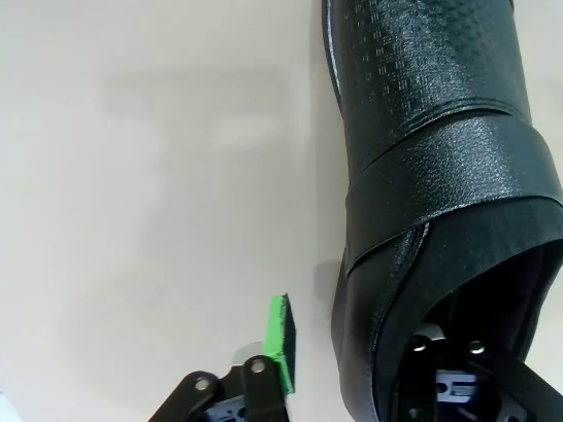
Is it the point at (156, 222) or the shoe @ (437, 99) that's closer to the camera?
the shoe @ (437, 99)

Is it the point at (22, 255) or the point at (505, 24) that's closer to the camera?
the point at (505, 24)

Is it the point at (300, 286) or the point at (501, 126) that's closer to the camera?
the point at (501, 126)

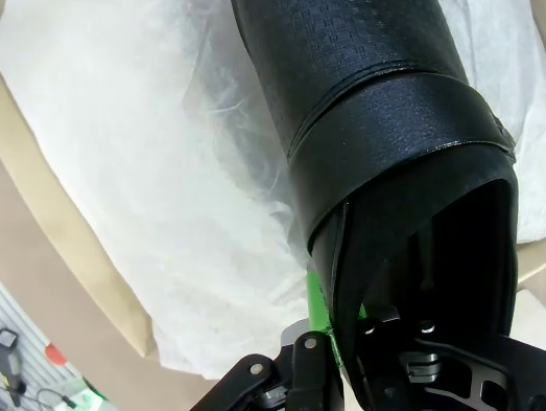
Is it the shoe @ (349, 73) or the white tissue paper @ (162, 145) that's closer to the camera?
the shoe

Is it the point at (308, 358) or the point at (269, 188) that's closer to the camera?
the point at (308, 358)

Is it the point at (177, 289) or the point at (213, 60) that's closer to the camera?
the point at (213, 60)

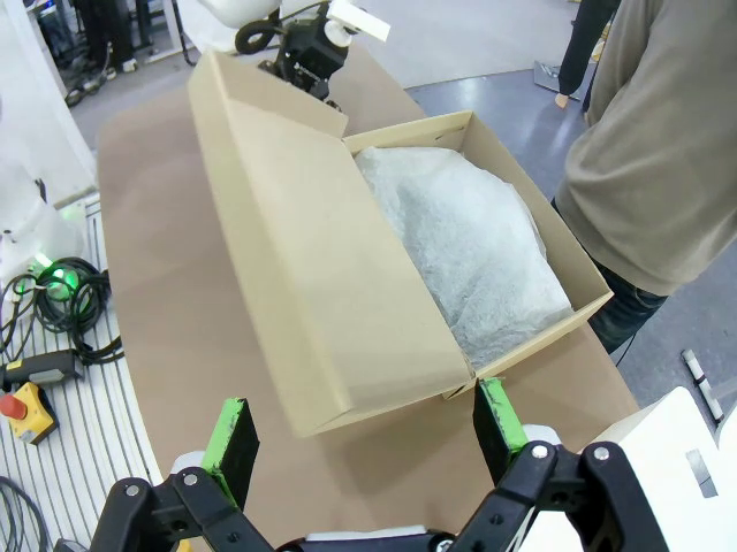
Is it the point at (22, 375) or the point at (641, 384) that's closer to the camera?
the point at (22, 375)

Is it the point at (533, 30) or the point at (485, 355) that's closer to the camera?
the point at (485, 355)

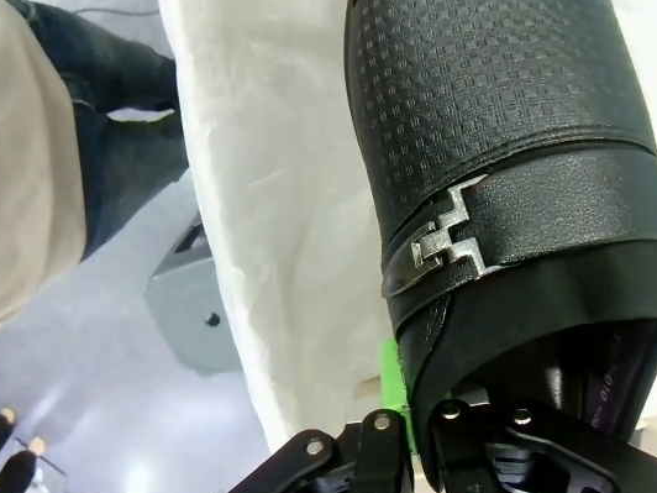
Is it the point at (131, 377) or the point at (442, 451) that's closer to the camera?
the point at (442, 451)

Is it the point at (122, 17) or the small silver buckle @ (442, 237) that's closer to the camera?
the small silver buckle @ (442, 237)

